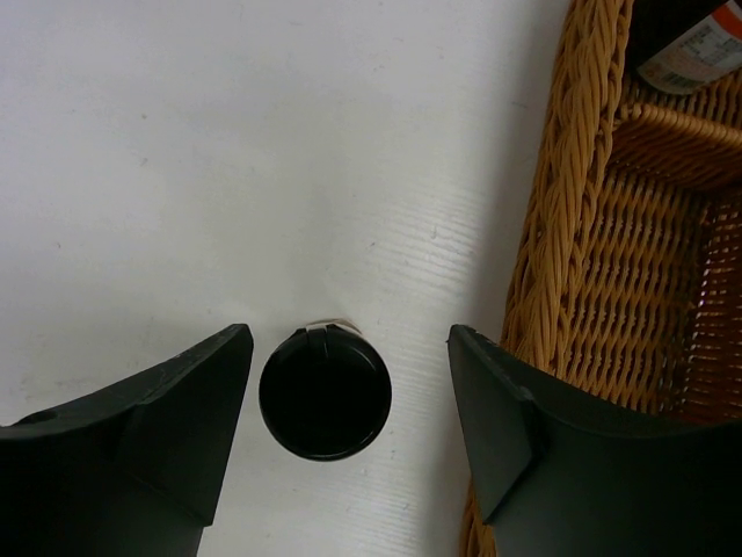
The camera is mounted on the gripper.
Question: Approach-axis distance from fingertips to the brown wicker divided tray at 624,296, please.
A: 69 mm
B: 232 mm
C: 127 mm
D: 38 mm
Answer: A

Question: what's the side-to-side gap from the fingers to the small dark-capped bottle at 684,41
A: right 157 mm
B: left 157 mm
Answer: A

Question: What is the forward (approach-axis) distance from the jaw tips to the small dark-capped bottle at 684,41?
A: 306 mm
B: 450 mm
C: 141 mm
D: 208 mm
Answer: C

Question: L/R offset to the brown wicker divided tray from the tips?
A: left 148 mm
B: right 148 mm
Answer: B

